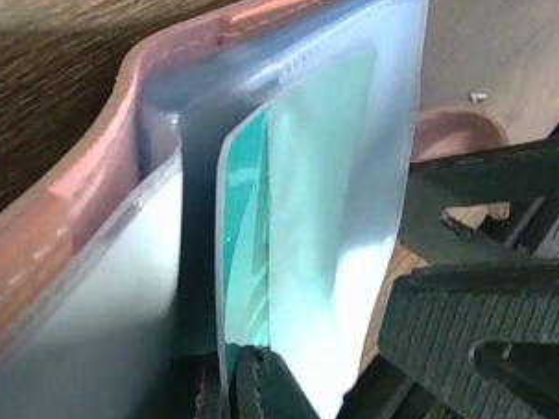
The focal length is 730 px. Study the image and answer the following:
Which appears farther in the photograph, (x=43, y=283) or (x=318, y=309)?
(x=318, y=309)

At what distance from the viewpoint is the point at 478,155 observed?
0.527 feet

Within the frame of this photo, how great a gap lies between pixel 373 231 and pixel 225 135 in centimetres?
6.4

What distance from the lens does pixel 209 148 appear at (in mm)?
83

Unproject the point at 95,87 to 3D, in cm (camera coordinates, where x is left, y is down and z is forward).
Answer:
(2.0, -1.3, 7.7)

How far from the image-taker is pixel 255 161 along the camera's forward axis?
0.305ft

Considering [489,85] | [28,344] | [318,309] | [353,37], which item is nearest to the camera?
[28,344]

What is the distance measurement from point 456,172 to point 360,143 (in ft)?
0.148

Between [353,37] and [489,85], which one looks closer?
[353,37]

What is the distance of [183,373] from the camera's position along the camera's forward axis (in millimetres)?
85

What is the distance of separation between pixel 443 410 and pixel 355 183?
20.7 centimetres

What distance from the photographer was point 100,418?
0.273ft

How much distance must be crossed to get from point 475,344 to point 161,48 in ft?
0.236

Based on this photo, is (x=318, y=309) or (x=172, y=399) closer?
(x=172, y=399)

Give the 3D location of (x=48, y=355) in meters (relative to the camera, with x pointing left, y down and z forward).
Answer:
(0.023, 0.014, 0.072)

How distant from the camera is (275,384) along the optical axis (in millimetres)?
82

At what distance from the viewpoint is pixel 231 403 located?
0.288ft

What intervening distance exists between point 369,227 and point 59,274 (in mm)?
79

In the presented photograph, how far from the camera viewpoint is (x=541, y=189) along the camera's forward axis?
0.531 feet

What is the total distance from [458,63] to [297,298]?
0.084m

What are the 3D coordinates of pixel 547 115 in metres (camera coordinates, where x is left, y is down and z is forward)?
(-0.110, -0.039, 0.303)

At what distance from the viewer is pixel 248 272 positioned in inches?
4.00

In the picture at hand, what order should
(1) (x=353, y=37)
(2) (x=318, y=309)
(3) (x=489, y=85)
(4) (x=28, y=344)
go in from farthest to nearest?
(3) (x=489, y=85) → (2) (x=318, y=309) → (1) (x=353, y=37) → (4) (x=28, y=344)
